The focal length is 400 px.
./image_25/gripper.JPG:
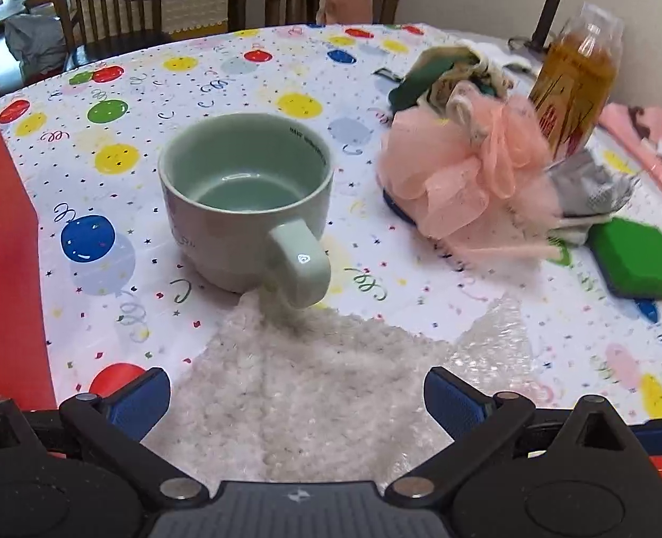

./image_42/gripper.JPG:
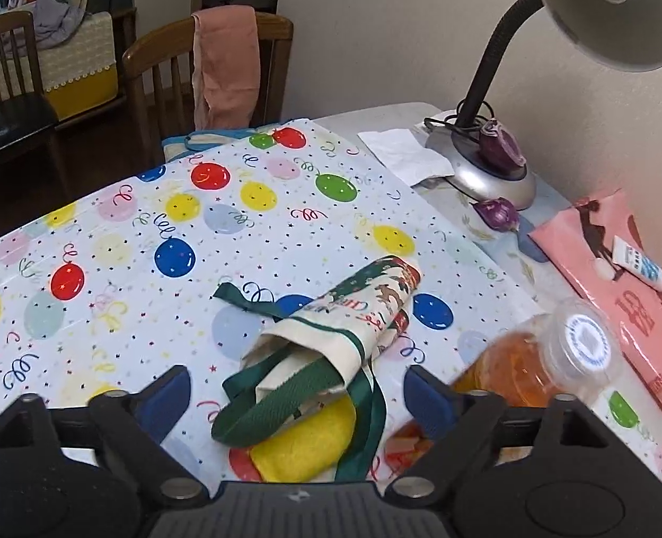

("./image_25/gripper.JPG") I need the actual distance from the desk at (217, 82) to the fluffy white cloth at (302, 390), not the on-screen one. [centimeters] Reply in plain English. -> Taking depth into account, the desk at (217, 82) and the fluffy white cloth at (302, 390) are 33.3 cm apart.
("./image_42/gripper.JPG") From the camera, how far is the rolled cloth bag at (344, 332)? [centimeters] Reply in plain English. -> The distance from the camera to the rolled cloth bag at (344, 332) is 23.5 cm.
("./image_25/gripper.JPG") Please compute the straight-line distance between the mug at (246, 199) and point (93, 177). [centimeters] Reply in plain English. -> Measured point to point, the mug at (246, 199) and point (93, 177) are 13.9 cm apart.
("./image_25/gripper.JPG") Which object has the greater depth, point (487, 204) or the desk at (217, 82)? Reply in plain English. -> For point (487, 204) versus the desk at (217, 82), the deeper object is the desk at (217, 82).
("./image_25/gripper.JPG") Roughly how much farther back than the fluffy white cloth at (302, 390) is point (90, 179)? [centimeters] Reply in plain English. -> Compared with the fluffy white cloth at (302, 390), point (90, 179) is farther from the lens by 7.4 cm.
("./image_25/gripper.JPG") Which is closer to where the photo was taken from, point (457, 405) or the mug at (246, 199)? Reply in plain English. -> Of the mug at (246, 199) and point (457, 405), the one nearer the lens is point (457, 405).
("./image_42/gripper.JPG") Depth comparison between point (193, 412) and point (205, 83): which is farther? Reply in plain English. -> Between point (193, 412) and point (205, 83), the greater distance from the camera belongs to point (205, 83).
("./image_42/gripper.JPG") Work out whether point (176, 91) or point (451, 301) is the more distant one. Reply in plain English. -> Of the pair point (176, 91) and point (451, 301), the one farther out is point (176, 91).
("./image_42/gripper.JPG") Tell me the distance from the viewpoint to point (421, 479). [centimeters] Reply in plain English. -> The z-distance from the camera to point (421, 479) is 6.1 cm.
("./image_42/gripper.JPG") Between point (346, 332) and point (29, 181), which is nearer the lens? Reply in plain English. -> Comparing point (29, 181) and point (346, 332), the smaller distance from the camera belongs to point (346, 332).
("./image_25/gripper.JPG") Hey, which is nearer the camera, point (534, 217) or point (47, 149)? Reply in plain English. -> The nearer to the camera, of point (534, 217) and point (47, 149), is point (534, 217).
